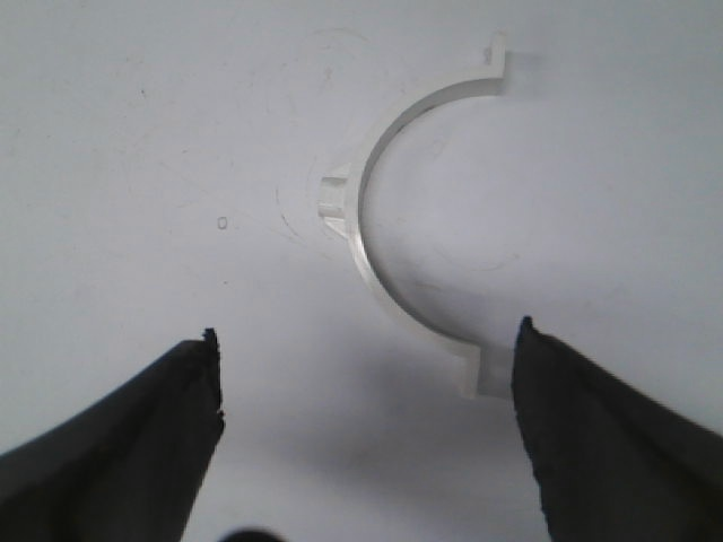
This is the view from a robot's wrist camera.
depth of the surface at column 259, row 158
about 261 millimeters
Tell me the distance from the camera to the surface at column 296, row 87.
about 264 millimeters
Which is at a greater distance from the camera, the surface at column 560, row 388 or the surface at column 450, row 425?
the surface at column 450, row 425
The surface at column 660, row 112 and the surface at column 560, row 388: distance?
about 197 millimeters
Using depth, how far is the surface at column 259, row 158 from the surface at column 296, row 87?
about 38 millimeters
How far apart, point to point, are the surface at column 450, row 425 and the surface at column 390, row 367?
about 35 millimeters
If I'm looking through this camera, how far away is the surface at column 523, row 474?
about 235 millimeters
